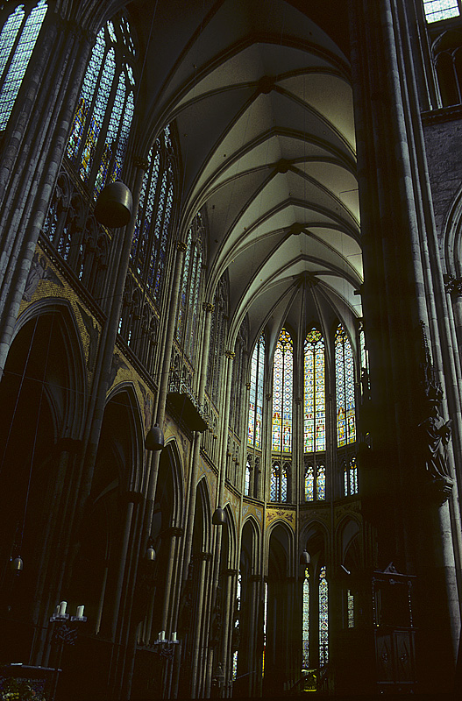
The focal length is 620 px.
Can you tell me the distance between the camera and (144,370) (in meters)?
17.6

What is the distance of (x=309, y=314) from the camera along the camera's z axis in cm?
3325

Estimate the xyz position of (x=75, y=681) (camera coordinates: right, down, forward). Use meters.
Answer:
(-3.65, 7.78, 14.50)

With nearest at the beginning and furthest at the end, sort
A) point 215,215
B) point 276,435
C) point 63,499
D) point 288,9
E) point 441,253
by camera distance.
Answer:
point 441,253 → point 63,499 → point 288,9 → point 215,215 → point 276,435

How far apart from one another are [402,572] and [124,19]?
17.0m

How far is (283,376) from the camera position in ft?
108

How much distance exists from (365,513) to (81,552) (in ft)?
26.3

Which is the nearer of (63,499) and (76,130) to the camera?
(63,499)

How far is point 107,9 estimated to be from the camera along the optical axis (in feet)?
49.3

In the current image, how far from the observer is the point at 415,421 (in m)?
8.48

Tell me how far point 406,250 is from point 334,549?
20.9 meters

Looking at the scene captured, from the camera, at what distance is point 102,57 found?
16734 millimetres

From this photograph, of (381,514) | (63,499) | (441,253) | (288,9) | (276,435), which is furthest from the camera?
(276,435)

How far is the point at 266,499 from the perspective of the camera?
1167 inches

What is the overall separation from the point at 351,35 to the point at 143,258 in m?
8.72

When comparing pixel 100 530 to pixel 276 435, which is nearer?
pixel 100 530

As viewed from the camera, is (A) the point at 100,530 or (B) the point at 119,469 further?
(A) the point at 100,530

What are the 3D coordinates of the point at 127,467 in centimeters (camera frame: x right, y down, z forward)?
(-287, 324, 1709)

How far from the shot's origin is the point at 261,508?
2920 cm

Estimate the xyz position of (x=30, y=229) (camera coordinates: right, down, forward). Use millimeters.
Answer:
(-3709, -2243, 11398)

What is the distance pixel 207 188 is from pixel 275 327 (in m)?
11.8

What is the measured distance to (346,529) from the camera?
2861 centimetres

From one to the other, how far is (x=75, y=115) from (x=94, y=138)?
36.7 inches
